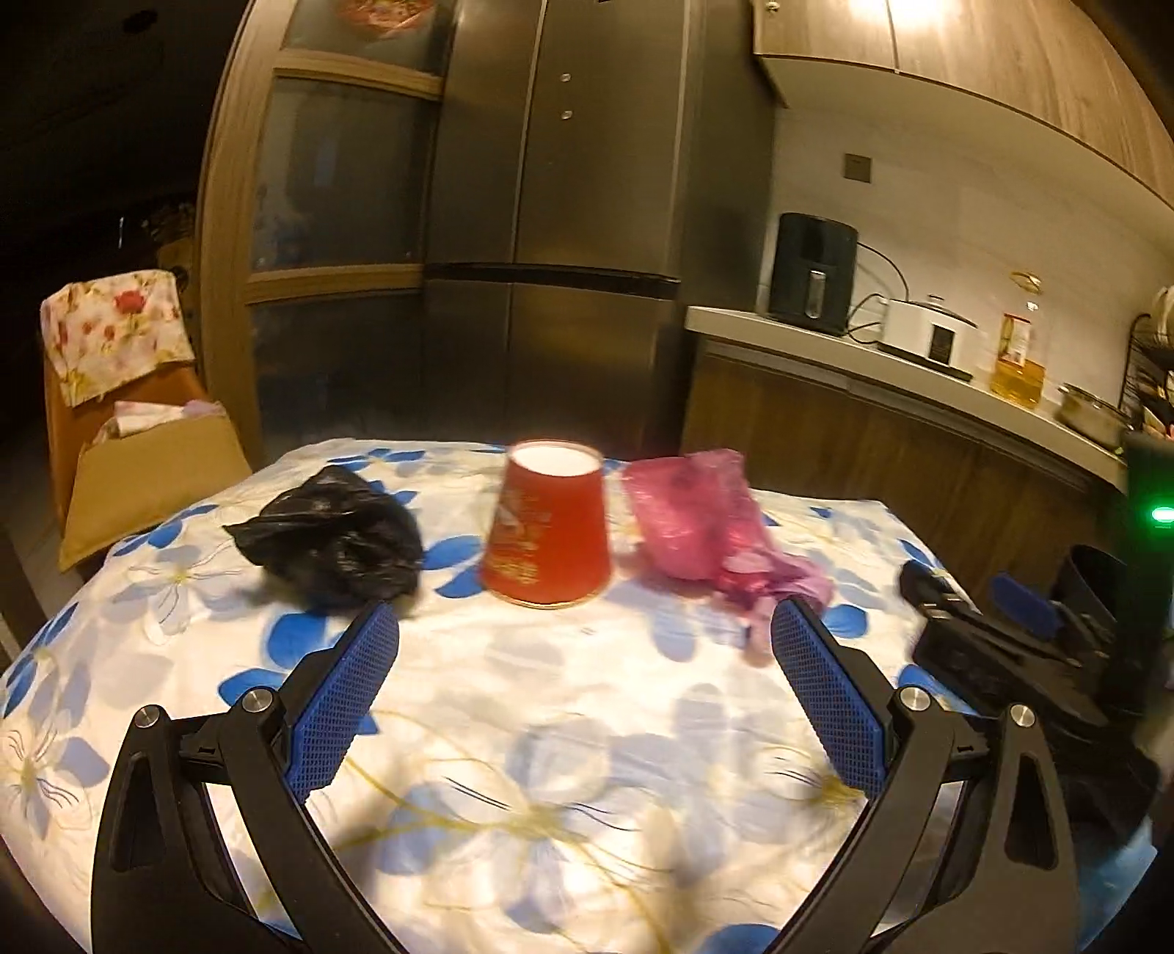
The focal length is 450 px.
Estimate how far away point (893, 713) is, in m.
0.061
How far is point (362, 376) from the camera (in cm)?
111.5
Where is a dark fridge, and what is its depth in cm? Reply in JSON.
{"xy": [558, 221], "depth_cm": 79.5}
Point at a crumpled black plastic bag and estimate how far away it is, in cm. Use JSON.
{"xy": [330, 540], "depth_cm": 20.0}
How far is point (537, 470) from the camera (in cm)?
22.3
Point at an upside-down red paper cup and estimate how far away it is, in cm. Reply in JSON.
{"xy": [547, 534], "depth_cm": 23.4}
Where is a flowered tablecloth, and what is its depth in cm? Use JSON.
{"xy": [558, 742], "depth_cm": 17.2}
